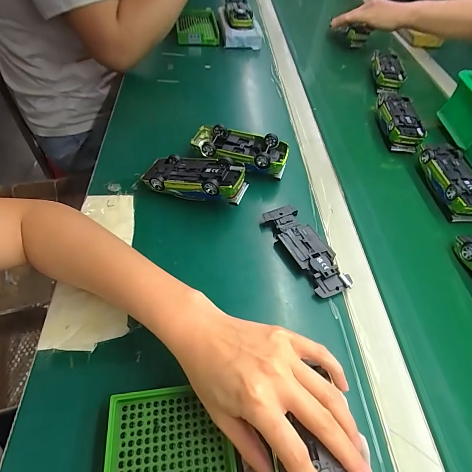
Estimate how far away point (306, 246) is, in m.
0.348
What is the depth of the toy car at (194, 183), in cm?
38.7
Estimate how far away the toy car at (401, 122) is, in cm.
51.5
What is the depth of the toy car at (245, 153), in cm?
43.5
